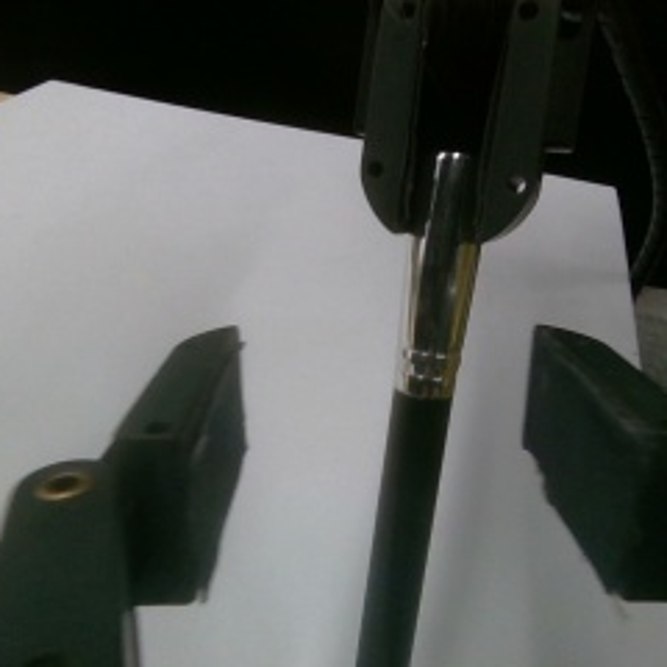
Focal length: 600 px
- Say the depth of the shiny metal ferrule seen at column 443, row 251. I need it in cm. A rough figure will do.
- The camera sees the shiny metal ferrule seen at column 443, row 251 at a depth of 11 cm.
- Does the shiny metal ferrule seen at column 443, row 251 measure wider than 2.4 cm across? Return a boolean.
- False
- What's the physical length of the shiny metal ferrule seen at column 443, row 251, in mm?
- At its longest, the shiny metal ferrule seen at column 443, row 251 measures roughly 44 mm.
